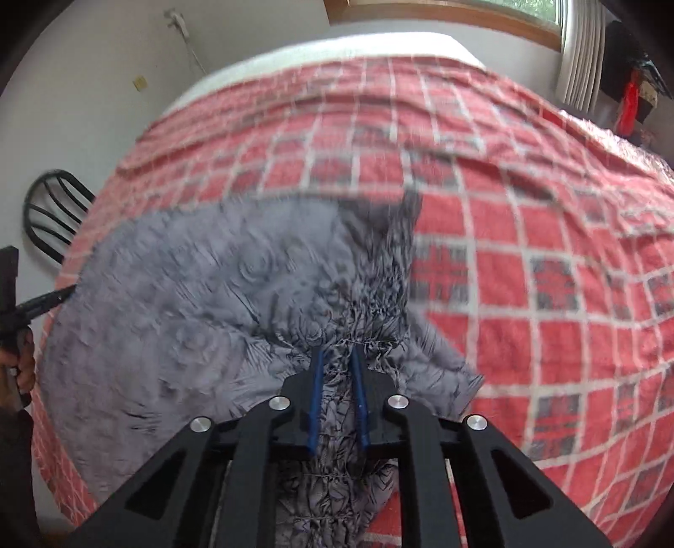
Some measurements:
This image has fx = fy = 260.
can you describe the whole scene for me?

a bed with a red, grey and white plaid cover fills most of the view, and a crinkled grey piece of fabric is spread on top of it. a black gripper reaches in from the bottom, and a hand holding another black tool shows at the left edge. behind the bed there are pale walls, part of a window with a wooden frame, and a black chair back off to the left.

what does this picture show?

a black gripper is over a crinkled grey fabric lying on a bed with a red plaid cover.

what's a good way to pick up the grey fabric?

pinch a gathered fold and lift gently

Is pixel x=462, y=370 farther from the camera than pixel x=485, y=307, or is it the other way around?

pixel x=485, y=307

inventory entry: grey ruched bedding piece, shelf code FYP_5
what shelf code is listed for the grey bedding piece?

the shelf code listed is FYP_5.

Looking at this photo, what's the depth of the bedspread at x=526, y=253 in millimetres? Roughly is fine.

156

